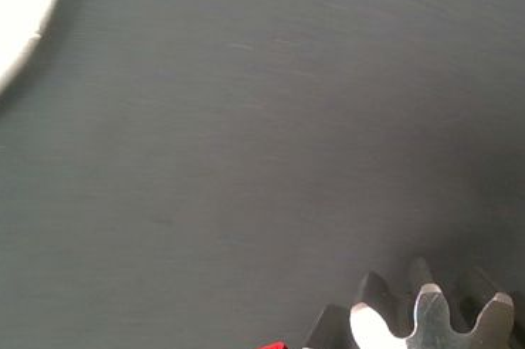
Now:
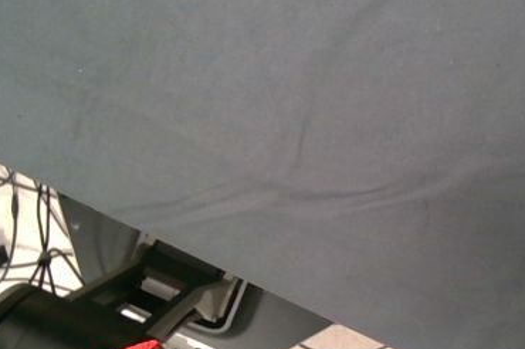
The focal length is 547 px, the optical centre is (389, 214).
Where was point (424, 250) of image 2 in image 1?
out of view
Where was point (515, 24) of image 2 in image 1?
out of view
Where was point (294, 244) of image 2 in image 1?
out of view
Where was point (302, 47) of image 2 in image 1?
out of view
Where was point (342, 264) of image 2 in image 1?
out of view
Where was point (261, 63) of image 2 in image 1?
out of view
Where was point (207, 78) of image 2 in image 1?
out of view
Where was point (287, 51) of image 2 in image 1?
out of view
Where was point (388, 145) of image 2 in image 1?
out of view
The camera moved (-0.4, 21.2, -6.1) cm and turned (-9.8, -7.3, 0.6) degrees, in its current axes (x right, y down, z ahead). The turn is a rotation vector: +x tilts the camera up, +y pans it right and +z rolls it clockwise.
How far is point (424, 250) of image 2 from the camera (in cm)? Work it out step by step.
Match in image 1: out of view, so can't triangulate
Depth ~ 31.8 cm
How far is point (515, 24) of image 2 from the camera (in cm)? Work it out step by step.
Match in image 1: out of view, so can't triangulate
Depth ~ 27.1 cm
